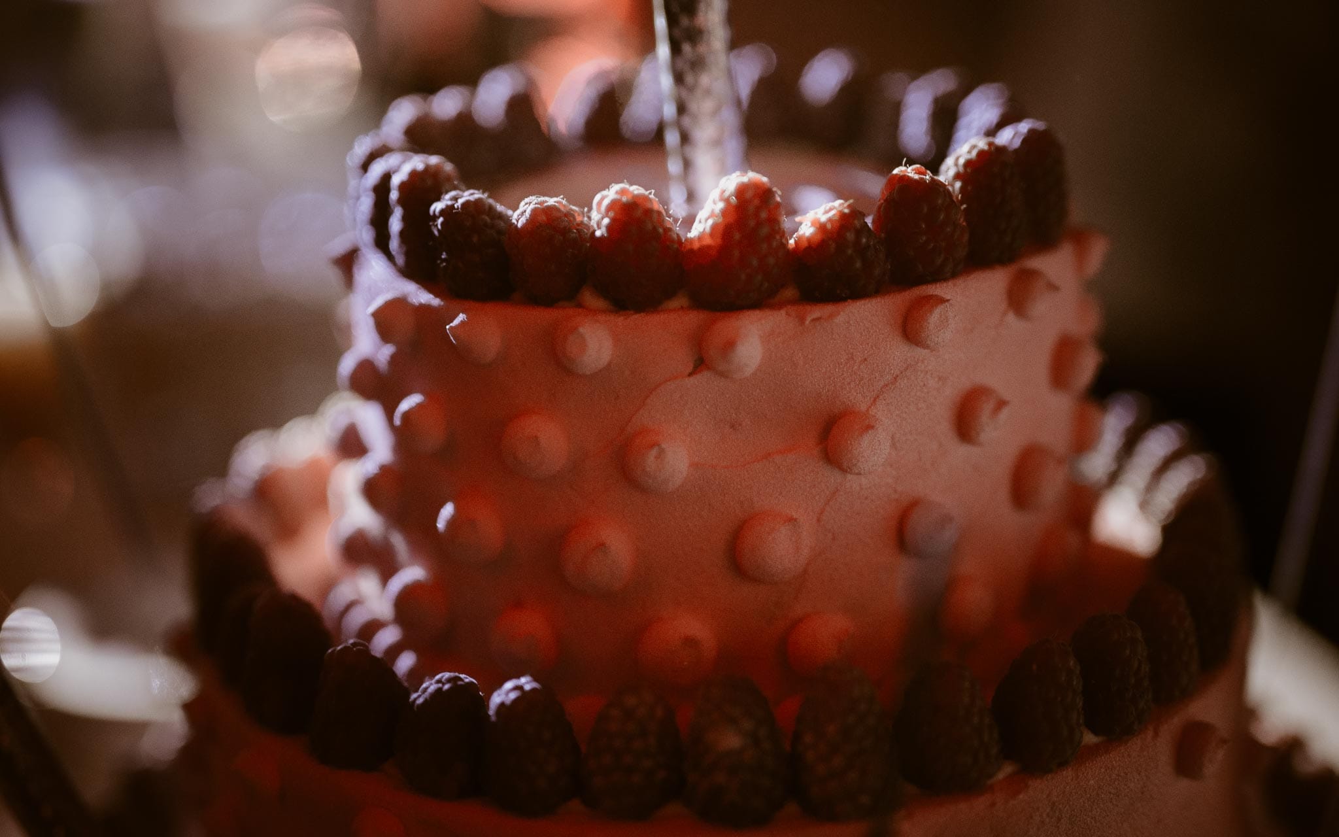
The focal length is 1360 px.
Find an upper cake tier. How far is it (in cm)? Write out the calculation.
Position in the image: (722, 469)
Edges: (363, 490), (1092, 437)
Apparent span = sqrt((1092 - 363)**2 + (490 - 437)**2) = 731 px
True span ~ 14.1 cm
Depth = focal length * true span / apparent span = 1360 * 14.1 / 731 = 26.2 cm
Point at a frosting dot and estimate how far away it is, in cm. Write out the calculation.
Position in the image: (677, 651)
Edges: (637, 654), (715, 647)
Apparent span = sqrt((715 - 637)**2 + (654 - 647)**2) = 78 px
True span ~ 1.5 cm
Depth = focal length * true span / apparent span = 1360 * 1.5 / 78 = 26.2 cm
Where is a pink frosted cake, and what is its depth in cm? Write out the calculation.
Position in the image: (714, 497)
Edges: (208, 505), (1220, 505)
Apparent span = 1220 - 208 = 1012 px
True span ~ 19.5 cm
Depth = focal length * true span / apparent span = 1360 * 19.5 / 1012 = 26.2 cm
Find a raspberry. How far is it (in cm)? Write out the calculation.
Position in the image: (844, 747)
Edges: (835, 663), (849, 819)
Apparent span = sqrt((849 - 835)**2 + (819 - 663)**2) = 157 px
True span ~ 2.7 cm
Depth = focal length * true span / apparent span = 1360 * 2.7 / 157 = 23.4 cm
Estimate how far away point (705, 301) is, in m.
0.252
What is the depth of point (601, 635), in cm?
26.3
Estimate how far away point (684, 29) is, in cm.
29.5
